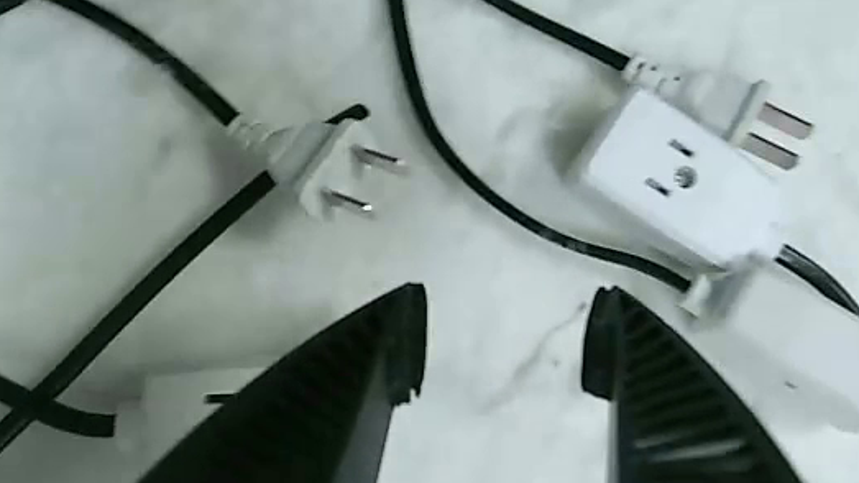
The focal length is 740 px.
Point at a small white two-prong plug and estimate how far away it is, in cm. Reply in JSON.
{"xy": [326, 161], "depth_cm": 18.4}
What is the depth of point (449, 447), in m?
0.188
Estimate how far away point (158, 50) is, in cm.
19.5
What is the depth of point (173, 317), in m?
0.187
